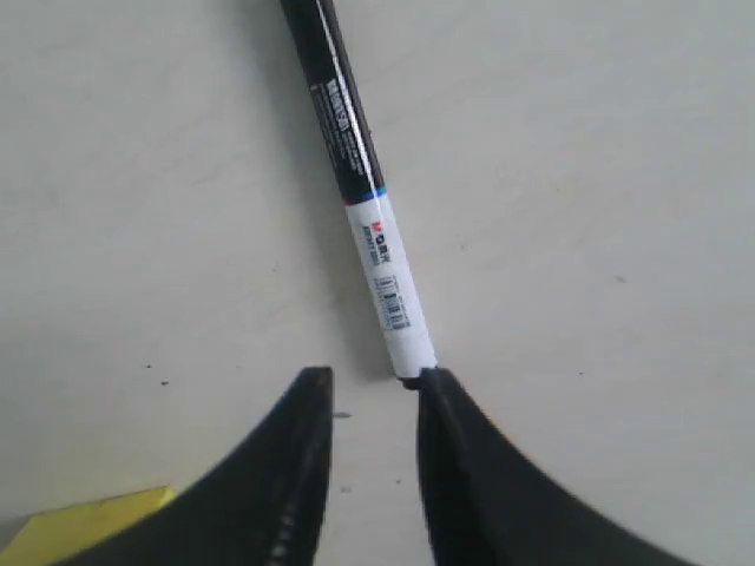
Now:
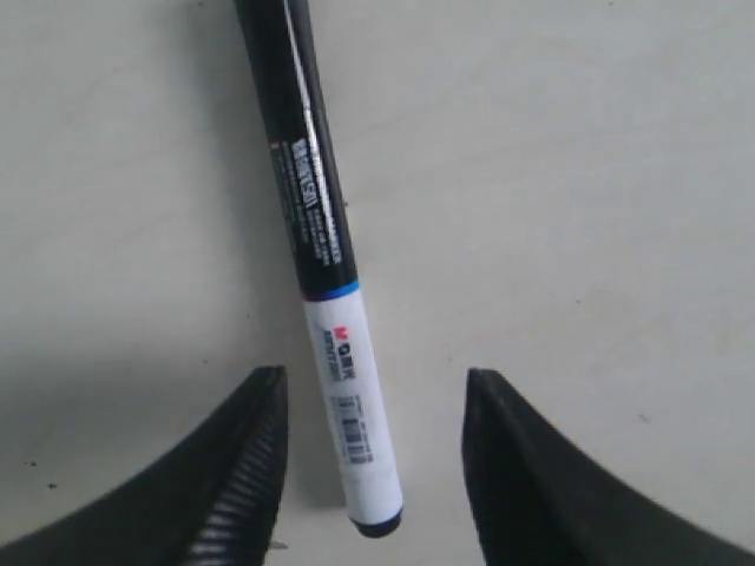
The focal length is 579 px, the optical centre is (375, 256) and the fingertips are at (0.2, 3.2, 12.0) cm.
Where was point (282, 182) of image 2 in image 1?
[321, 114]
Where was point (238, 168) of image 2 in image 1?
[287, 114]
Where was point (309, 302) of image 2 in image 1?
[350, 205]
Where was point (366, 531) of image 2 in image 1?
[409, 385]
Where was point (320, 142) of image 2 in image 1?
[346, 80]
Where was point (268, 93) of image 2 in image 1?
[305, 48]
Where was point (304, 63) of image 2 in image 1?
[329, 24]
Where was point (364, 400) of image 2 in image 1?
[399, 278]
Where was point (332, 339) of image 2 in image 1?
[370, 232]
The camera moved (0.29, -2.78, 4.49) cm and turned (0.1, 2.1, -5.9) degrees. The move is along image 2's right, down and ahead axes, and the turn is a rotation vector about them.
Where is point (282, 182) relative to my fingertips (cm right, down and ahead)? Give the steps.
In image 1: (321, 114)
Lens distortion: small
Corrected for the turn = (321, 114) rotated by (-0.1, -2.1, 5.9) degrees = (314, 109)
Shift in y = 109 - 182 = -73 px
Pixels from centre = 109 - 256 = -147 px
Depth = (focal length · move down - pixels from centre · move ahead) / shift = (579 · (-2.78) - (-147) · 4.49) / (-73) = (-1609.62 - (-660.03)) / (-73) = -949.59 / (-73) = 13.0 cm
Right of the camera = (x - centre x) · depth / focal length = (282 - 375) · 13.0 / 579 = -2.1 cm
Down from the camera = (y - centre y) · depth / focal length = (182 - 256) · 13.0 / 579 = -1.7 cm
Offset = (right, down, depth) - fingertips = (-2.1, -1.7, 13.0) - (0.2, 3.2, 12.0) = (-2.3, -4.9, 1.0) cm
Between the fingers? no
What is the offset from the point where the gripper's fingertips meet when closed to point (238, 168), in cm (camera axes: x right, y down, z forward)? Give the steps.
In image 1: (287, 114)
Lens distortion: small
Corrected for the turn = (287, 114) rotated by (-0.1, -2.1, 5.9) degrees = (280, 105)
Shift in y = 105 - 168 = -63 px
Pixels from centre = 105 - 256 = -151 px
Depth = (focal length · move down - pixels from centre · move ahead) / shift = (579 · (-2.78) - (-151) · 4.49) / (-63) = (-1609.62 - (-677.99)) / (-63) = -931.63 / (-63) = 14.8 cm
Right of the camera = (x - centre x) · depth / focal length = (238 - 375) · 14.8 / 579 = -3.5 cm
Down from the camera = (y - centre y) · depth / focal length = (168 - 256) · 14.8 / 579 = -2.2 cm
Offset = (right, down, depth) - fingertips = (-3.5, -2.2, 14.8) - (0.2, 3.2, 12.0) = (-3.7, -5.4, 2.8) cm
Between the fingers? no
